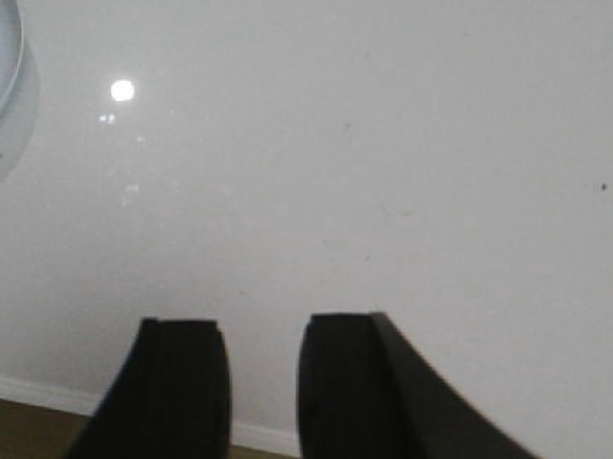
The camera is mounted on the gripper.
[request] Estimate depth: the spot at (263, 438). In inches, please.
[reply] About 13.9 inches from the camera.
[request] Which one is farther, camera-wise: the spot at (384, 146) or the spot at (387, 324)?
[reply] The spot at (384, 146) is deeper.
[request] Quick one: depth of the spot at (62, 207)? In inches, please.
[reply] It's roughly 15.2 inches from the lens.
